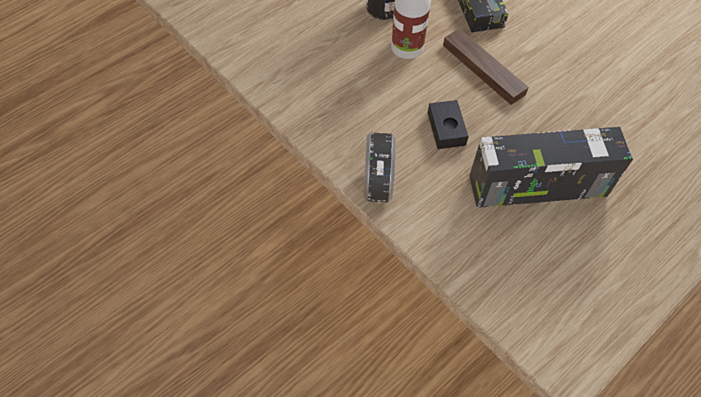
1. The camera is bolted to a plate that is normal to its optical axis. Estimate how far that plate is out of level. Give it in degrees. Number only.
31
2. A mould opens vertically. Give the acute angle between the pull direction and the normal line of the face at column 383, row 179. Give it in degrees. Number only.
52
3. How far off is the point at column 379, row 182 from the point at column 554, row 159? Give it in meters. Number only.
0.206
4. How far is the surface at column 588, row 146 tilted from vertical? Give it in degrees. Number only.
90
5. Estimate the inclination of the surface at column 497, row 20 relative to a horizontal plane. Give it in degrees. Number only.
90
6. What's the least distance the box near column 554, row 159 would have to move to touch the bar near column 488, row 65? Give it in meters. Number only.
0.111
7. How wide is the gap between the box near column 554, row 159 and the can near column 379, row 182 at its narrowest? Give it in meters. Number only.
0.101
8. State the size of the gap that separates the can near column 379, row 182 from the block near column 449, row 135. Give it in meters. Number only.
0.067
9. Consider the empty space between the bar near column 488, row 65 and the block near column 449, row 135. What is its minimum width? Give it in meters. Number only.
0.068
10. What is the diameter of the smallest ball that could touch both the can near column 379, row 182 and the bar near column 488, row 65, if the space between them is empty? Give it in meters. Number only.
0.195
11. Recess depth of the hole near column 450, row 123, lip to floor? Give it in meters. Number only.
0.006
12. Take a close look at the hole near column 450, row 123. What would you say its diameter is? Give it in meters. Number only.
0.020
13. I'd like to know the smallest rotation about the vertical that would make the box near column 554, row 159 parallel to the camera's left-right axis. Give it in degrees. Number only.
6
